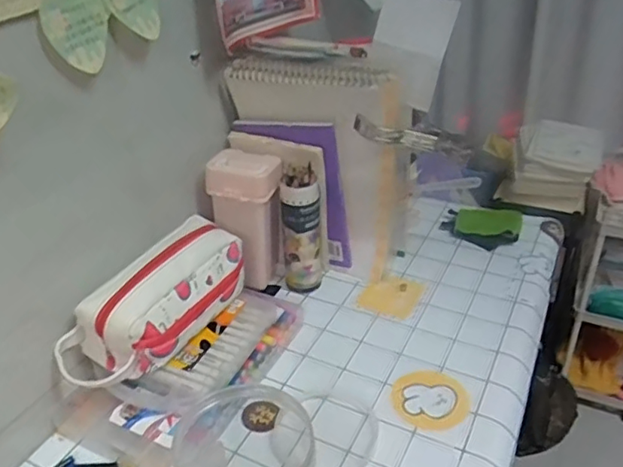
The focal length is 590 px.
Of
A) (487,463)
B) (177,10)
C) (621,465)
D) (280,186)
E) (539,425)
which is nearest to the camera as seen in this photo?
(487,463)

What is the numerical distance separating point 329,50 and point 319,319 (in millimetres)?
328

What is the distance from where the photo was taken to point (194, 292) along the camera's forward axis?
0.617 m

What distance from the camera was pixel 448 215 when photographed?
3.104ft

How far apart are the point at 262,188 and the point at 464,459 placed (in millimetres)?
366

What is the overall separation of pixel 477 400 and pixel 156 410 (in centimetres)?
33.2

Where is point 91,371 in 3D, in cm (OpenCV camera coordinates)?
(-23.1, 14.4, 61.7)

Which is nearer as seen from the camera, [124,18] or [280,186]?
[124,18]

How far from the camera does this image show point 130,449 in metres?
0.566

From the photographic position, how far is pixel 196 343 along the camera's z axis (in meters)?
0.641

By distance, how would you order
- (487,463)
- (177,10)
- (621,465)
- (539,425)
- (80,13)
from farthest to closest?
1. (621,465)
2. (539,425)
3. (177,10)
4. (487,463)
5. (80,13)

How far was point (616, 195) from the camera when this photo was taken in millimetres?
1444

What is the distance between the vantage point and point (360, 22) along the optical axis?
94.7 centimetres

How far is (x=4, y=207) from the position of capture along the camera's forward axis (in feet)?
1.712

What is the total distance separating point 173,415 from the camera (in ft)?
1.894

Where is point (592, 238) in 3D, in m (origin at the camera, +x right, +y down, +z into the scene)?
(0.731, 0.012, 1.554)

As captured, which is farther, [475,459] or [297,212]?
[297,212]

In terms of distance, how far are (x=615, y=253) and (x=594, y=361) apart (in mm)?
302

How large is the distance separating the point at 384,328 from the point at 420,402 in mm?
123

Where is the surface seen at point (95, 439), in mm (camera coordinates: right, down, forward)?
(-214, 205, 585)

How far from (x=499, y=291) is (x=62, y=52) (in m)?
0.596

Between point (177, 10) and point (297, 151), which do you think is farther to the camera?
point (297, 151)

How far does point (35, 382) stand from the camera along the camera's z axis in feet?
1.915
